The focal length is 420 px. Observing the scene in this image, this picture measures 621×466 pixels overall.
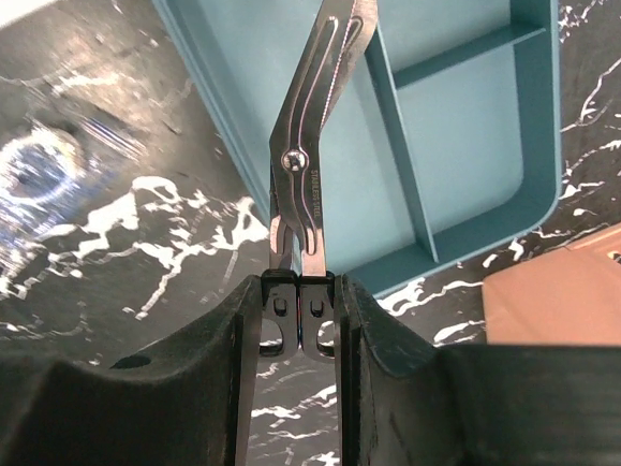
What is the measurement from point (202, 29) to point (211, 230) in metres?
0.100

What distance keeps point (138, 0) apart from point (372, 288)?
0.183 metres

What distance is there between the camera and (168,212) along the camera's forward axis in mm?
221

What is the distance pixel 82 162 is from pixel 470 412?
0.689ft

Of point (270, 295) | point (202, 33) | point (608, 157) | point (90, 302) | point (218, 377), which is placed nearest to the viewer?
point (218, 377)

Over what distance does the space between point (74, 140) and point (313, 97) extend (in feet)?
0.441

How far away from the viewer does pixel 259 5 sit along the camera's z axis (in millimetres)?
181

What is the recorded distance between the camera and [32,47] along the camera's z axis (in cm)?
17.3

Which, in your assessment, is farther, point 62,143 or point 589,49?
point 589,49

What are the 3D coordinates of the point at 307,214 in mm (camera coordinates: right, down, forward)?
(-1, -6, 131)

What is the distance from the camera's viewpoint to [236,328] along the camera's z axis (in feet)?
0.307

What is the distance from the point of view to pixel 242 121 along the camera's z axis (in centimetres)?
20.4

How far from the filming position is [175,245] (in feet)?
0.760

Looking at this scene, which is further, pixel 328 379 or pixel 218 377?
pixel 328 379

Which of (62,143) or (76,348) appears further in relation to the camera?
(76,348)

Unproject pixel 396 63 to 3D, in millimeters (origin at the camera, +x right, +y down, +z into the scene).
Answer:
(42, -83, 205)

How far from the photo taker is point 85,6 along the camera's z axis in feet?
0.557

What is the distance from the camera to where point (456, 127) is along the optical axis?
229 millimetres

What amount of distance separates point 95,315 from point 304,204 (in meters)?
0.176

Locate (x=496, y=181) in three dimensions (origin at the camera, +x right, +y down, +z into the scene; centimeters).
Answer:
(11.3, -3.1, 25.2)

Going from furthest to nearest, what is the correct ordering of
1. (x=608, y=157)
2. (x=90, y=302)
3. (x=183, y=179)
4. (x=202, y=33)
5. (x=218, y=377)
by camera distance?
(x=608, y=157), (x=90, y=302), (x=183, y=179), (x=202, y=33), (x=218, y=377)

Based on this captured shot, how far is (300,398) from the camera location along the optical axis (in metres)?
0.316

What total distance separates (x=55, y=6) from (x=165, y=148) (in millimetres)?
69
